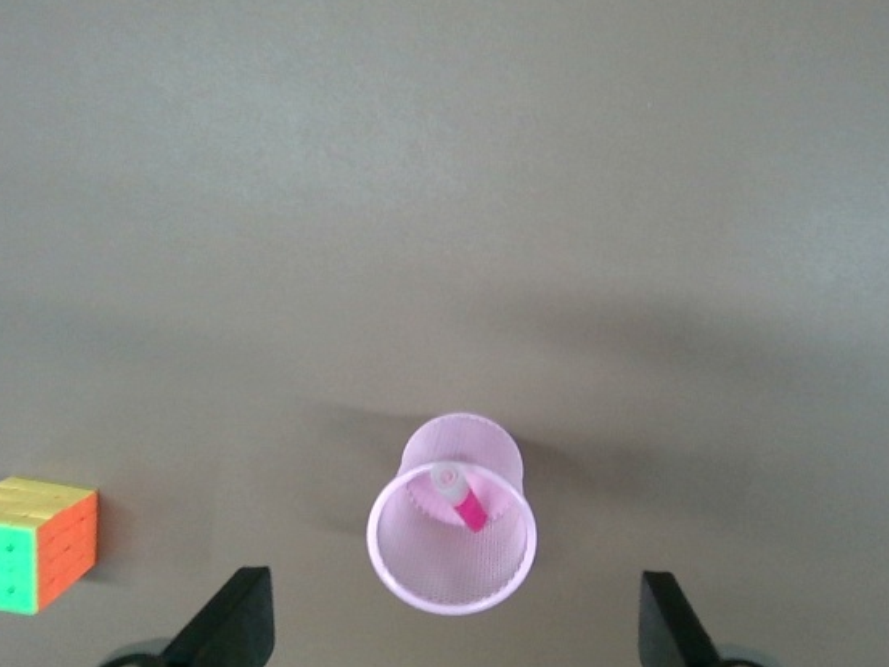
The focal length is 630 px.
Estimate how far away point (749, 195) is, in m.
0.382
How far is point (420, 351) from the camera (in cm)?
40.6
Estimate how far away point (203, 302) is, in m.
0.400
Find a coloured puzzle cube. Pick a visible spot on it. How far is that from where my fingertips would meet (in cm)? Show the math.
Where the fingertips would meet: at (457, 608), depth ≈ 16.4 cm
Coloured puzzle cube: at (37, 545), depth ≈ 38.0 cm
Forward = object depth − fingertip depth = 38.0 − 16.4 = 21.6 cm
Right of the fingertips ≈ -27.2 cm
Down from the fingertips ≈ 4.4 cm
Straight-line distance = √(forward² + right² + down²) = √(21.6² + (-27.2)² + 4.4²) = 35.0 cm
